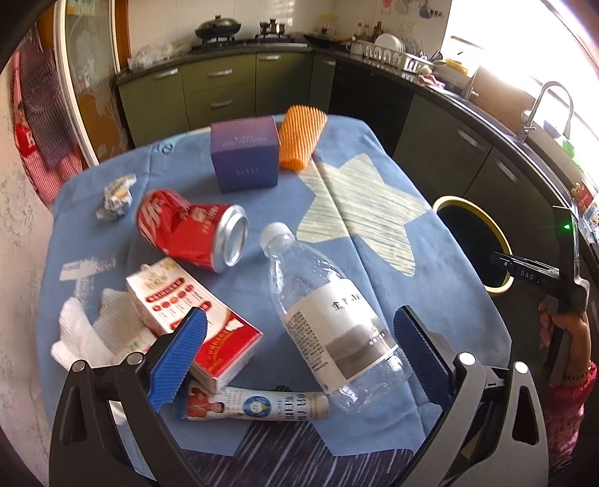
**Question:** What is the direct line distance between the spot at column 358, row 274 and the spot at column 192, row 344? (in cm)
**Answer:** 17.6 cm.

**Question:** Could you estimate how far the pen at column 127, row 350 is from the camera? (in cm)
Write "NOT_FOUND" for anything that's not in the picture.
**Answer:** NOT_FOUND

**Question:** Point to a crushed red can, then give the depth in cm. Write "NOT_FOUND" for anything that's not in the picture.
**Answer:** column 190, row 228, 17.6 cm

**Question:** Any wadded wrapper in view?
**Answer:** Yes.

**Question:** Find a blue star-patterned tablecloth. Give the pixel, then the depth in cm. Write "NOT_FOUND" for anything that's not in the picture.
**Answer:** column 374, row 270, 23.0 cm

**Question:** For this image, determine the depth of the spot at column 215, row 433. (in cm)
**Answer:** 12.8 cm.

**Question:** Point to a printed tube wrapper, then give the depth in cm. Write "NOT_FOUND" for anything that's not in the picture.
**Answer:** column 258, row 405, 12.9 cm

